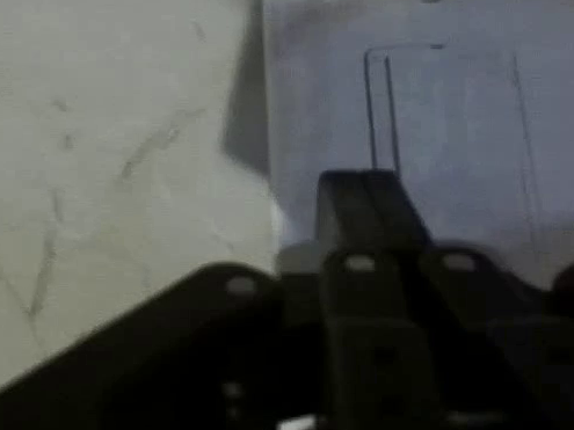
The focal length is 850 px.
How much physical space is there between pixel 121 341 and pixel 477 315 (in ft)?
0.154

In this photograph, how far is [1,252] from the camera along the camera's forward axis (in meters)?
0.190

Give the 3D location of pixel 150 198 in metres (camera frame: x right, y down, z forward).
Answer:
(-0.032, -0.004, 0.194)

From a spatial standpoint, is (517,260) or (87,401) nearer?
(87,401)

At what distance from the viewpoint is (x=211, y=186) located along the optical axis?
7.66 inches

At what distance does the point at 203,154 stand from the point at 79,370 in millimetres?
101

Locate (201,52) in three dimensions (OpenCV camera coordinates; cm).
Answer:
(-2.1, -4.0, 20.4)

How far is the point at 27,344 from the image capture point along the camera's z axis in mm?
184

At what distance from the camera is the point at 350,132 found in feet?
0.637

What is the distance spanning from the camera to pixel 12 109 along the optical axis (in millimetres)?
200

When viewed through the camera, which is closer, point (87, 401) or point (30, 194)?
point (87, 401)

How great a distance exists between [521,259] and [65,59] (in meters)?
0.115

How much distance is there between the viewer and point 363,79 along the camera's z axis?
0.649ft

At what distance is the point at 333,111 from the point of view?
7.71 inches

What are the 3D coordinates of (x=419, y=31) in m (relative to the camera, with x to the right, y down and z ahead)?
(0.031, -0.043, 0.201)

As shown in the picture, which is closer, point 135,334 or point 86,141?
point 135,334

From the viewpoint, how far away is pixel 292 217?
0.623 ft

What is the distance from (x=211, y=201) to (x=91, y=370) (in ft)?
0.311

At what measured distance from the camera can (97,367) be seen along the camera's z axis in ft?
0.335

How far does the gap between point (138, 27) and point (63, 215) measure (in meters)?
0.051
